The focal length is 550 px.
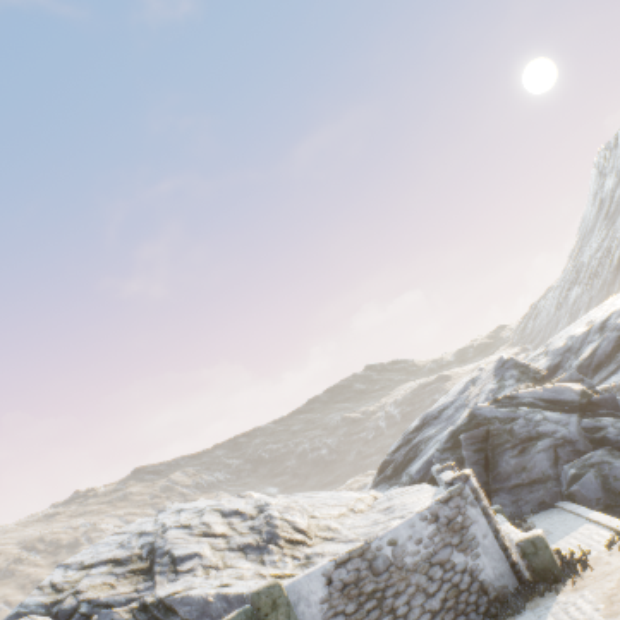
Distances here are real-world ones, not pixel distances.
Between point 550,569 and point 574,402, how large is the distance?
11.5m

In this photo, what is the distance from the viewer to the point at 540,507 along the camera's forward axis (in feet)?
67.0

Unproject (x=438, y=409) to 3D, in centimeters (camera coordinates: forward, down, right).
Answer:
(3237, 622, 778)

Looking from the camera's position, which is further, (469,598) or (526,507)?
(526,507)

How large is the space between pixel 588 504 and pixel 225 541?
42.4ft

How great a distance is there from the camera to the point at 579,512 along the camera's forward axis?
56.3 feet

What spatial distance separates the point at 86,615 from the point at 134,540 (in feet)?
17.2

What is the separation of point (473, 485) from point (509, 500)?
9.67m

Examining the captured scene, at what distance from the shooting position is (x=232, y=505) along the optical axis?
2225cm

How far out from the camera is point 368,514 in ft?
71.4

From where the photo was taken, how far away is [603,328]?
31.7 metres

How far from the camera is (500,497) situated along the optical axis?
22.2m

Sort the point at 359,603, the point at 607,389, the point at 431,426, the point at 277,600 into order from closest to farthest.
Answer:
the point at 277,600 < the point at 359,603 < the point at 607,389 < the point at 431,426

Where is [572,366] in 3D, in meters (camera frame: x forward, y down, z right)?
(30.68, 3.46, 15.01)

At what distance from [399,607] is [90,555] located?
14112 millimetres

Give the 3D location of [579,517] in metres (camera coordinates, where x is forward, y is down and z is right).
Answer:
(17.06, 6.85, 8.76)

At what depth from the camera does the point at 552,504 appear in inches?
791

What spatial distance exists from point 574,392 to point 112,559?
64.8 ft

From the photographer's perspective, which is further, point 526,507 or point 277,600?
point 526,507

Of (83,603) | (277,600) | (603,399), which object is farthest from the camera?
(603,399)

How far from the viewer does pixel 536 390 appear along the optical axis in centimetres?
2409

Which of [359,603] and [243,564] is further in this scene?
[243,564]

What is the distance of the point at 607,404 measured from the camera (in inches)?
873
